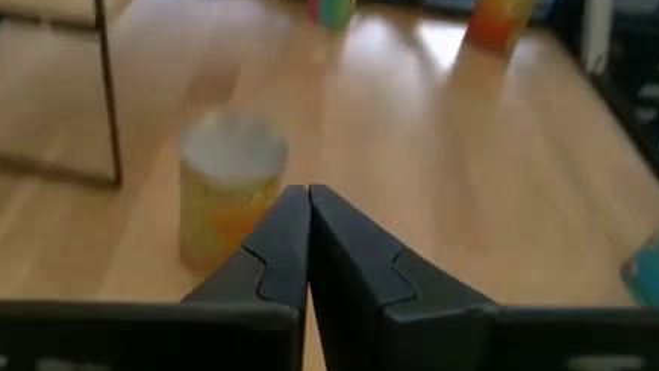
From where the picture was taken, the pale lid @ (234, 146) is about 30.5cm away.
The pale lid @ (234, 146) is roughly 6.5cm across.
